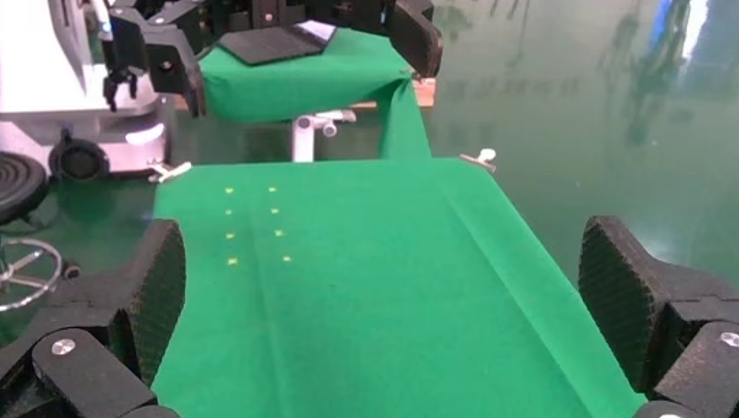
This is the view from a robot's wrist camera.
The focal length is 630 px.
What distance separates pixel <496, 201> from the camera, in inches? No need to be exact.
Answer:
Estimated at 39 inches.
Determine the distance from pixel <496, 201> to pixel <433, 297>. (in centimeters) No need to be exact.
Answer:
25 centimeters or so.
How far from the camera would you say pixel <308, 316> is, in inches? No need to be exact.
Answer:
The camera is 30 inches from pixel <308, 316>.
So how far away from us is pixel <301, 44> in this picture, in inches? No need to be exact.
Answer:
62 inches, roughly.
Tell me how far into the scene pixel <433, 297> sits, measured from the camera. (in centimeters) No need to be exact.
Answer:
Pixel <433, 297> sits about 80 centimeters away.
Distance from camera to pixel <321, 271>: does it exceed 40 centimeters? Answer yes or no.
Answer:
Yes.
